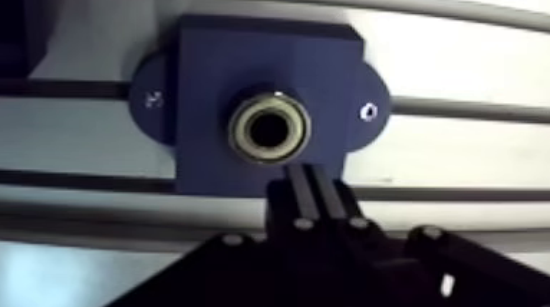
How far off is the housing at (207, 60) from whoever took this picture?

Around 21.6 cm.

How far apart, point to point, are the bearing at (267, 128) and the point at (28, 138)?

Around 11.8 cm.

Distance from camera to the point at (174, 141): does it exceed 10 cm? Yes or no?

Yes.

distance camera the bearing at (267, 128)

Around 22.9 cm.

